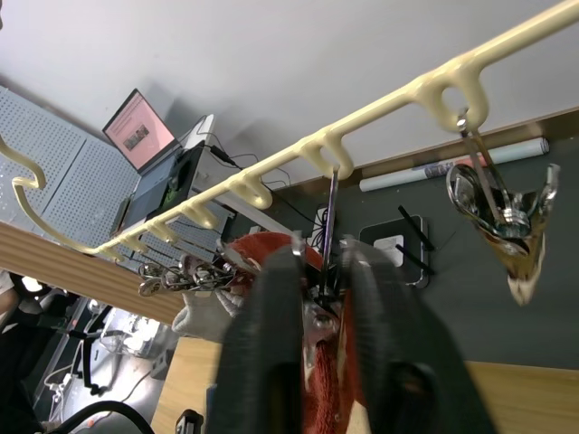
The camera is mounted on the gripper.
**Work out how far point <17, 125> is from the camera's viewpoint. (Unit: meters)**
1.507 meters

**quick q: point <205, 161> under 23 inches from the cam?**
no

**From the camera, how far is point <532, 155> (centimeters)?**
103.0 centimeters

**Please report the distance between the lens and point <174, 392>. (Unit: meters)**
0.575 meters

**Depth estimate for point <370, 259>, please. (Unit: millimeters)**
85 millimeters

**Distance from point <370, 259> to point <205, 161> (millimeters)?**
1111 millimeters

